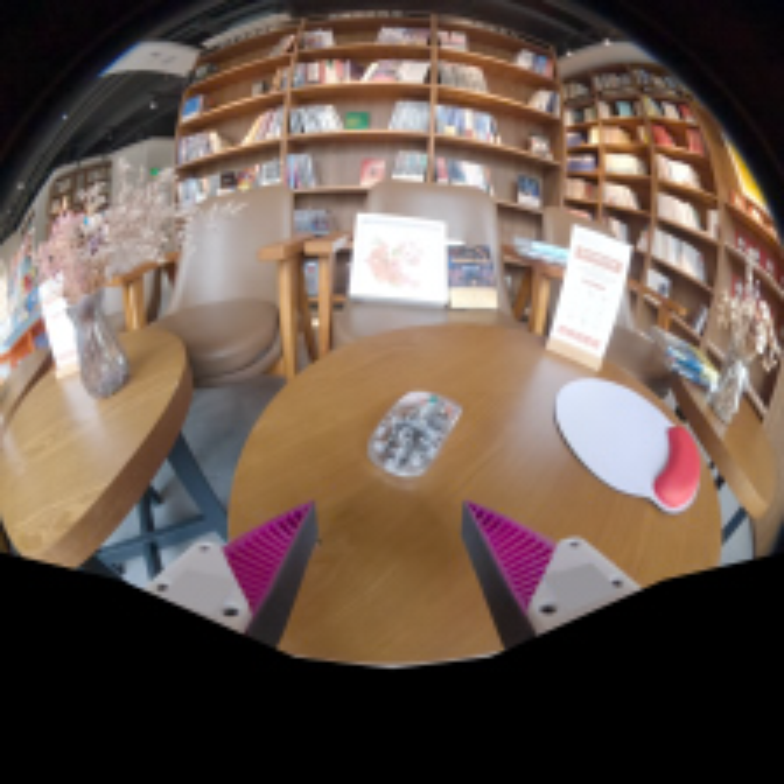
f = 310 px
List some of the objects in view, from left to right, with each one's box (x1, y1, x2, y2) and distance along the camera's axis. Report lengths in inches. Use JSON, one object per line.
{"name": "beige chair", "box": [154, 186, 315, 385], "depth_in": 34.5}
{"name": "beige chair", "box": [304, 178, 518, 357], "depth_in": 36.0}
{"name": "white sign card", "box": [350, 214, 448, 308], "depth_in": 35.3}
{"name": "book", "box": [360, 158, 385, 186], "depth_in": 64.3}
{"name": "book", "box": [392, 150, 427, 182], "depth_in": 57.3}
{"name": "book", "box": [448, 245, 497, 308], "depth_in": 35.4}
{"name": "book", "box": [514, 238, 570, 266], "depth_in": 26.2}
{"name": "book", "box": [518, 175, 542, 210], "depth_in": 62.4}
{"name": "beige chair", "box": [542, 206, 679, 396], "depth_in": 30.7}
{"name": "white sign card", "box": [546, 228, 634, 371], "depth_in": 14.6}

